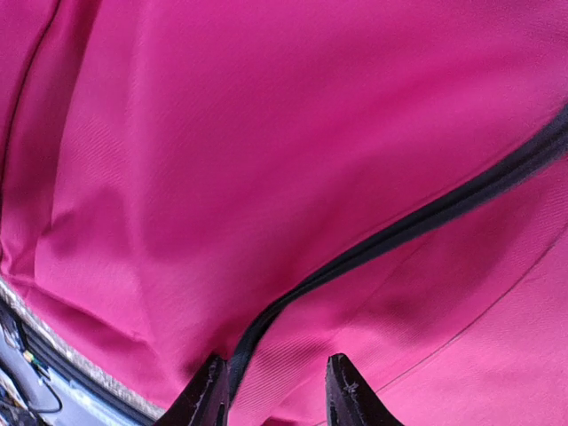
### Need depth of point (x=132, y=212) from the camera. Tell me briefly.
Around 3.9 inches.

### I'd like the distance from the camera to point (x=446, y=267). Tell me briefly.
About 3.5 inches from the camera.

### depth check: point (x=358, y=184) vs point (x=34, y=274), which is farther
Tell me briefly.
It's point (x=34, y=274).

